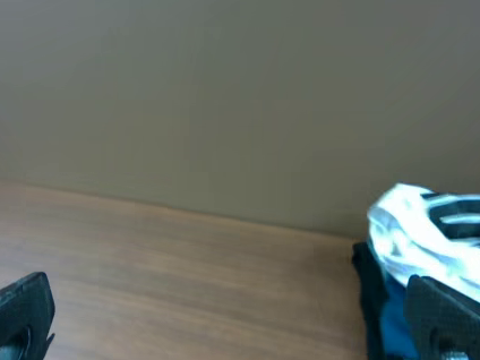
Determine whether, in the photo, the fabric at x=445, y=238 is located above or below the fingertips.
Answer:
Above.
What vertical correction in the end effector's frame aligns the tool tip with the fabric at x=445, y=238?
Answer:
17.5 centimetres down.
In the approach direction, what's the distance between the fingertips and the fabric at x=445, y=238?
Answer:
25.6 centimetres.
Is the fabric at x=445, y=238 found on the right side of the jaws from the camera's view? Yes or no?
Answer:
Yes.
